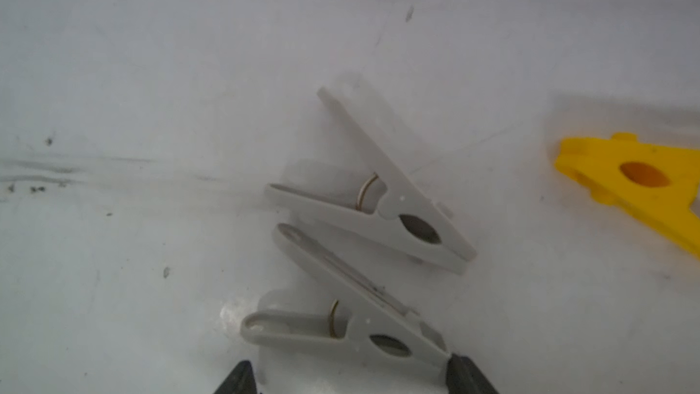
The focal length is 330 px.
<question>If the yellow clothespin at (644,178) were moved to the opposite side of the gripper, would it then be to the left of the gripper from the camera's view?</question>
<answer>Yes.</answer>
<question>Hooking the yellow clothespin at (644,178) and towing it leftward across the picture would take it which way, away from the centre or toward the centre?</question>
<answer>Toward the centre.</answer>
